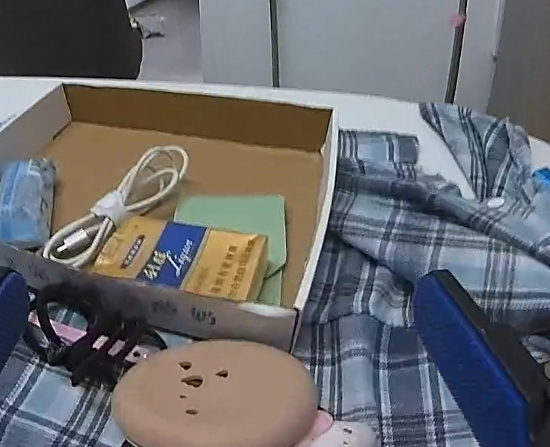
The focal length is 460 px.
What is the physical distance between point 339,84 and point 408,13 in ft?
1.06

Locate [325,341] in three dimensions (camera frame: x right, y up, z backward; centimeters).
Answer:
(2.7, -6.2, -23.4)

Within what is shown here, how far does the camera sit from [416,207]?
0.29 m

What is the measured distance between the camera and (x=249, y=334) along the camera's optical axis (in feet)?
0.71

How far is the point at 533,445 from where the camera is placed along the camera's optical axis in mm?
57

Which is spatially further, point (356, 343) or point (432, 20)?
point (432, 20)

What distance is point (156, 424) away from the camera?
0.502ft

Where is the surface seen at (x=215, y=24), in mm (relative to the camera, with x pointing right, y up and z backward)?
(-186, 638, -1374)

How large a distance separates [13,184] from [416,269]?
0.26 meters

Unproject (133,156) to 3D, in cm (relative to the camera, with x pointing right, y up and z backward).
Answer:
(-11.1, 5.1, -34.7)

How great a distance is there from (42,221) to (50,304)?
0.06 meters

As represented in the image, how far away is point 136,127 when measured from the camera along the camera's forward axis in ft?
1.23

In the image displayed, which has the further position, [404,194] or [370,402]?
[404,194]

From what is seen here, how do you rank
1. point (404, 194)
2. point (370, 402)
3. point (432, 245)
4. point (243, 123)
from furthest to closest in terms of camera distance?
point (243, 123) → point (404, 194) → point (432, 245) → point (370, 402)

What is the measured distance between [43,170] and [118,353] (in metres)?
0.15

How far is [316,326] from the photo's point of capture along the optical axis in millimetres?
241

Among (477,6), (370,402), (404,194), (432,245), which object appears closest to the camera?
(370,402)

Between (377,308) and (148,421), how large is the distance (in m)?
0.14

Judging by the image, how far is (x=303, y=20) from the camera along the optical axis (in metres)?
1.31

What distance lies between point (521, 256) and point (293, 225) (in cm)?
14.3

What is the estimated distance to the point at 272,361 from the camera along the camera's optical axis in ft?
0.64

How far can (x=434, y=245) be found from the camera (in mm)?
250

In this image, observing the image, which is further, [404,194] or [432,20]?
[432,20]
